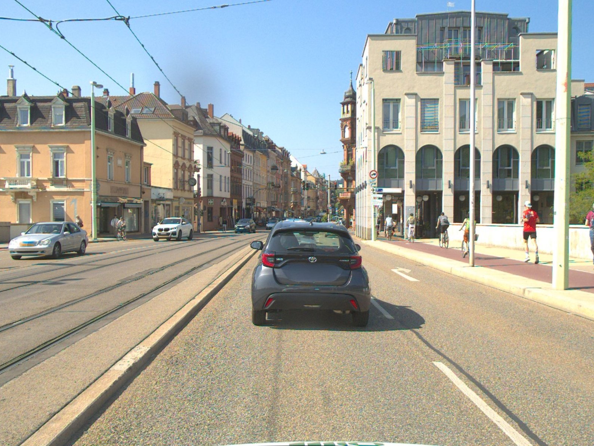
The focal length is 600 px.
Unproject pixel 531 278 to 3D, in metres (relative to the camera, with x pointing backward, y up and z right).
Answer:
(-14.07, -1.26, 5.52)

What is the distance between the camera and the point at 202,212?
257ft

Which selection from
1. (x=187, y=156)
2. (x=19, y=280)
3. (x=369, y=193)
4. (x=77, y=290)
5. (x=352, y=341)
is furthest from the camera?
(x=187, y=156)

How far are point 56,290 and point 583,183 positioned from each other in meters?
42.8

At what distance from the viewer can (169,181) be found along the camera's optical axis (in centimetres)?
6662

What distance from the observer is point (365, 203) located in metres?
47.8

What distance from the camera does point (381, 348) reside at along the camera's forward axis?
24.0ft

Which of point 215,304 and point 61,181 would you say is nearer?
point 215,304

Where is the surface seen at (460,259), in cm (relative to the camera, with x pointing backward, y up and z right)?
(-2068, -122, 566)

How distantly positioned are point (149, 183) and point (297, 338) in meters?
54.5

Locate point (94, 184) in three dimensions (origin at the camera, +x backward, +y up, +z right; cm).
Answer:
(-4318, 264, -1450)

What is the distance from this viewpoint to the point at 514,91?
44440mm

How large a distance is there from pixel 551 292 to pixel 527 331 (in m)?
3.39

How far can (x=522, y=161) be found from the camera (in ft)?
146

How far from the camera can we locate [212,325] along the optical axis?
878cm

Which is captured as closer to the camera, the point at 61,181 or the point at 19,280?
the point at 19,280

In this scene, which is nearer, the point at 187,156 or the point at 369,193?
the point at 369,193

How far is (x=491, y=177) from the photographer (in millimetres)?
44582

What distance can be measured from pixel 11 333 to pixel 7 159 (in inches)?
1767

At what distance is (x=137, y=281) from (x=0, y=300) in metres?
3.73

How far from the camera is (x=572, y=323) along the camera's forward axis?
9.38m

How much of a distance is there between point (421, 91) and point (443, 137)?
361cm

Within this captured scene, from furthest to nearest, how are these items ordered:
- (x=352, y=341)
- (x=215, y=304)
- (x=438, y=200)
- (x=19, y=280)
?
(x=438, y=200)
(x=19, y=280)
(x=215, y=304)
(x=352, y=341)
